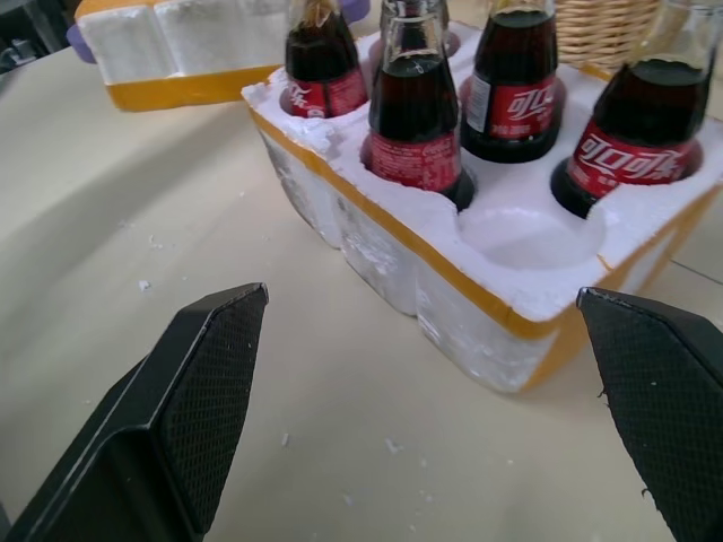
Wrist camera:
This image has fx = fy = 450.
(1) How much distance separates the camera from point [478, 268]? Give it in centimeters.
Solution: 18.5 centimeters
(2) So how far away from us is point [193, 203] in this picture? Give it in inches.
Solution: 15.6 inches
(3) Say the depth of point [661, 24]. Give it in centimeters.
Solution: 17.7 centimeters
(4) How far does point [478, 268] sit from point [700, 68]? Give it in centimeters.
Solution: 12.5 centimeters
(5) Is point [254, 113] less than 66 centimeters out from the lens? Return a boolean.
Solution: true
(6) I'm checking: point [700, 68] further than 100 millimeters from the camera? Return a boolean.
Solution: true
